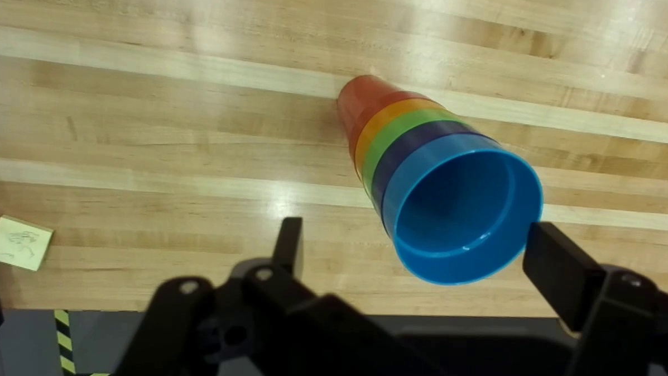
Operator: the spot at pixel (193, 28) or the red cup near (367, 101) nearer to camera
Robot: The red cup near (367, 101).
Operator: How far back from the lens is the spot at pixel (385, 117)?
Robot: About 11.5 inches.
Operator: Can you tell me which is farther away, the floor near (99, 339) or the blue cup near (464, 214)?
Robot: The floor.
Operator: Report the depth value at the spot at pixel (654, 225).
Robot: About 24.3 inches.
Operator: Which has more distance from the camera: the spot at pixel (461, 148) or the spot at pixel (556, 352)?
Robot: The spot at pixel (461, 148).
